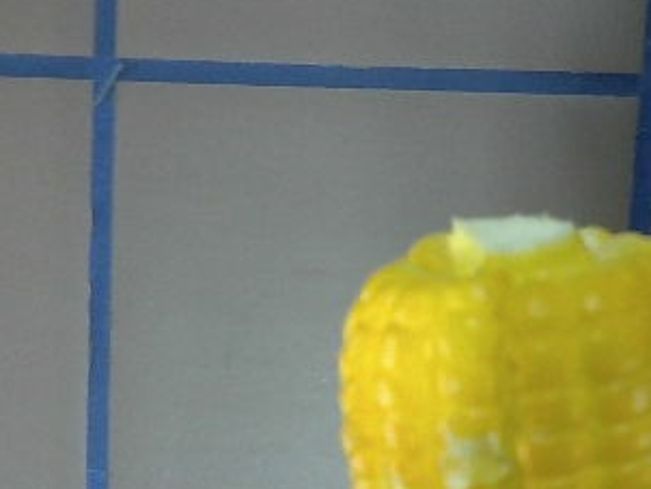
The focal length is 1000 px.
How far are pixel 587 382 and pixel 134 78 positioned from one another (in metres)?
0.389

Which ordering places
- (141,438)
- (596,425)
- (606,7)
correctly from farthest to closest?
(141,438), (606,7), (596,425)

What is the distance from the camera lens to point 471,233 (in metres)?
0.121

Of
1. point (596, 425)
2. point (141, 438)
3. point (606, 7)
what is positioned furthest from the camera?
point (141, 438)

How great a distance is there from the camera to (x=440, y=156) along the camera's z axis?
442 mm

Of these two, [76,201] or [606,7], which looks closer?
[606,7]

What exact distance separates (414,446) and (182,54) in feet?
1.235

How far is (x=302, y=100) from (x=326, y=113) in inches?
0.47

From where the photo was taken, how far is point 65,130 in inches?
18.59

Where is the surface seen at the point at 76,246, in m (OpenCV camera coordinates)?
(-0.110, 0.002, 0.472)

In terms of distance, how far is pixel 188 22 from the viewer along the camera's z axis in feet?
1.515

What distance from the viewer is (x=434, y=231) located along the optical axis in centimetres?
44.3

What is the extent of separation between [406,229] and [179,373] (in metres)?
0.122

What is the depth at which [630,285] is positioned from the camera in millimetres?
108

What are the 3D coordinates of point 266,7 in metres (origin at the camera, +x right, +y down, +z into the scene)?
(-0.025, -0.103, 0.456)

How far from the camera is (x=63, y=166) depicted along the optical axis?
1.549 feet

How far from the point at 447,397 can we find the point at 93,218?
15.13 inches

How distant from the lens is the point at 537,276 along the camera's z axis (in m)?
0.109

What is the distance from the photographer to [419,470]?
10.9cm

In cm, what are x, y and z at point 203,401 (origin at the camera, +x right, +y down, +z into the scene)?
(-5.5, 7.2, 46.2)

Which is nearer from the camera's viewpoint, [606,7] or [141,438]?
[606,7]

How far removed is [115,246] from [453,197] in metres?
0.154

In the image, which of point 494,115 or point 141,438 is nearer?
point 494,115
